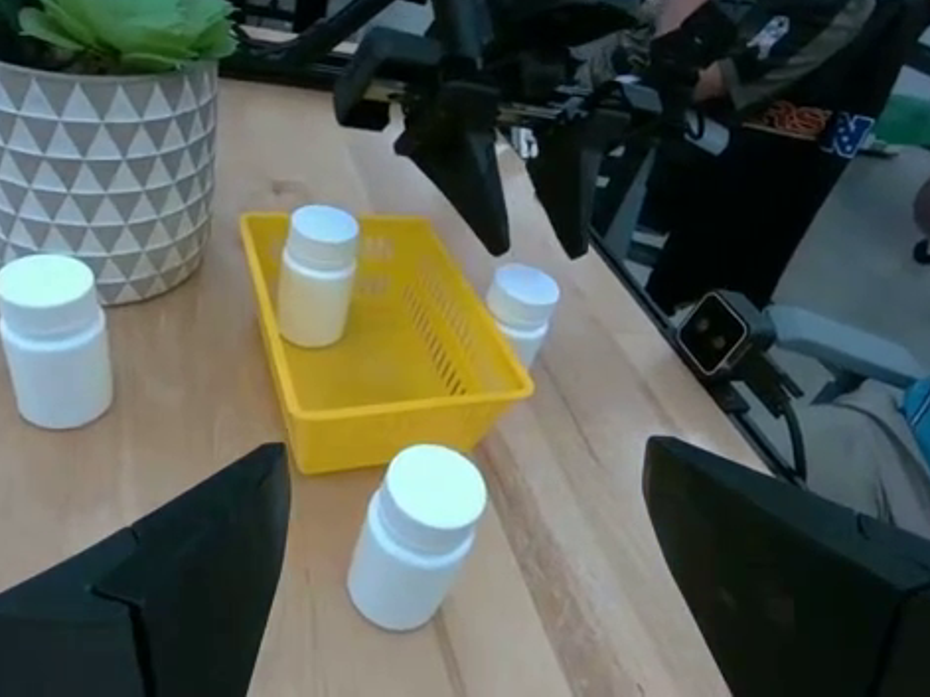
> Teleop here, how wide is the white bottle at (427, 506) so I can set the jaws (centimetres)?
Just about 3.8 cm.
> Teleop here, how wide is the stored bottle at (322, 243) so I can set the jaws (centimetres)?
Just about 3.8 cm.
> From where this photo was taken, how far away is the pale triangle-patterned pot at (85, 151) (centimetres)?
That's 29.3 cm.
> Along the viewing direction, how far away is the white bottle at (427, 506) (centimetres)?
The camera is 21.6 cm from the white bottle at (427, 506).
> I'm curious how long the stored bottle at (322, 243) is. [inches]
3.1 in, roughly.
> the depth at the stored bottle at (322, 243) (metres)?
Its depth is about 0.325 m.
